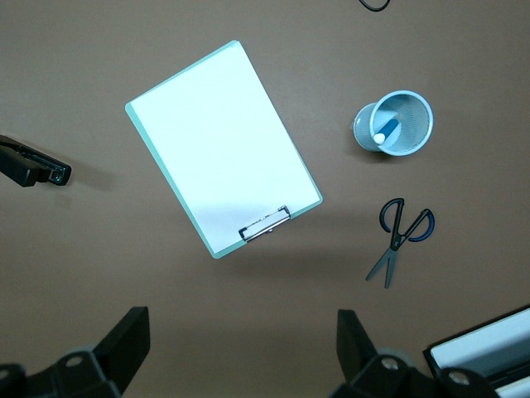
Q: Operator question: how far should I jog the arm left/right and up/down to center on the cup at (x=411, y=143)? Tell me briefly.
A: Adjust 228 mm to the right and 107 mm up.
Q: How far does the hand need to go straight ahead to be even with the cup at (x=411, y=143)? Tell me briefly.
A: Looks like 320 mm.
